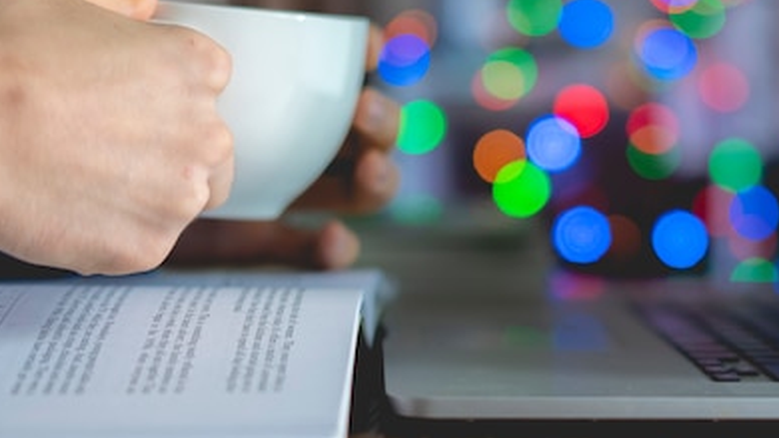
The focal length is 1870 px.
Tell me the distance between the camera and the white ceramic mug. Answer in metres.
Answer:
Roughly 0.673 m from the viewpoint.
